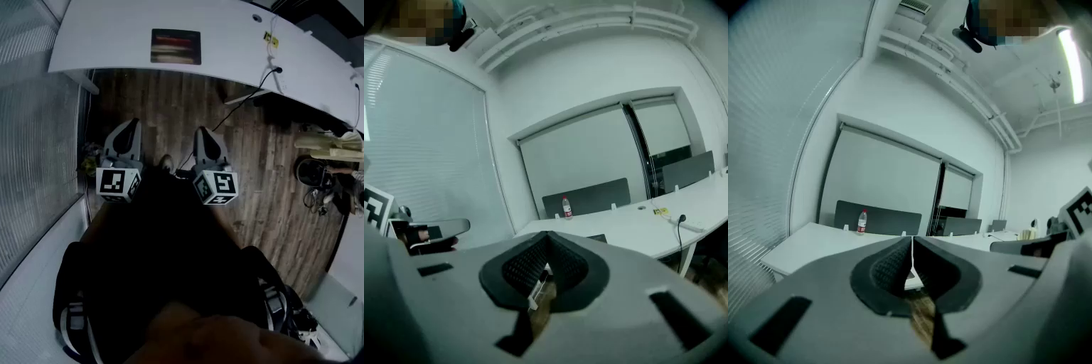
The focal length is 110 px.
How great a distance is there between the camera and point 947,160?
4.884 feet

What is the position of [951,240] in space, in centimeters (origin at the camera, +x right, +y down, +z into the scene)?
(46.7, 66.2, 106.6)

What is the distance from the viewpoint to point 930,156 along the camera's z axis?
1.411 m

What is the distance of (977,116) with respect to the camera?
5.691 ft

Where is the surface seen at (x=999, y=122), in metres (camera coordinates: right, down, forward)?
(1.928, -1.282, 1.704)

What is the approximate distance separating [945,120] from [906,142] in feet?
2.327

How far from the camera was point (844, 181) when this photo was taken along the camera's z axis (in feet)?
3.231

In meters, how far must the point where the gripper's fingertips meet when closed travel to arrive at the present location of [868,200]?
1.061

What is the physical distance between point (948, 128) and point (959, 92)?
72.8 cm

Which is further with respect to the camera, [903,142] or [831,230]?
[903,142]

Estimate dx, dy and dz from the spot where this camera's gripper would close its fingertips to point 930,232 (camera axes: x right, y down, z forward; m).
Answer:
(0.290, 0.677, 1.316)

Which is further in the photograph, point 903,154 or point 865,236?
point 903,154

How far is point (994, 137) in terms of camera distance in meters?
2.081

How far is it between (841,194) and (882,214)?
47.2cm

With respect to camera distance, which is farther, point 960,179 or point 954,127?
point 960,179

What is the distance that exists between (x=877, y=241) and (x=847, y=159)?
84.6 cm

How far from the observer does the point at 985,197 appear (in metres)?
1.652

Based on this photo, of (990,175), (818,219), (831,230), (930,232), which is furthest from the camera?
(990,175)

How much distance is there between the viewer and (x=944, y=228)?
117.2 cm

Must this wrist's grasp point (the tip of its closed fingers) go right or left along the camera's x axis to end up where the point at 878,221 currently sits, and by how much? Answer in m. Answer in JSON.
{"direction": "left", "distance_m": 0.297}

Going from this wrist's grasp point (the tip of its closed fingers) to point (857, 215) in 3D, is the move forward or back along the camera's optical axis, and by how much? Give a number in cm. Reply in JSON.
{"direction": "forward", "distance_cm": 74.0}

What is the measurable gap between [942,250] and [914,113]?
1.433m

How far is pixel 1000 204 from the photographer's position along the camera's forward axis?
6.393 ft

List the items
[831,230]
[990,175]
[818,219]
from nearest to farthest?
1. [831,230]
2. [818,219]
3. [990,175]

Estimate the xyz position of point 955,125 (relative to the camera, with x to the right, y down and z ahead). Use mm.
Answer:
(717, -901, 1478)

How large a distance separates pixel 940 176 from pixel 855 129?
127.3 centimetres

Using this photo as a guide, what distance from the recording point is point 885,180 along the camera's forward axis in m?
1.152
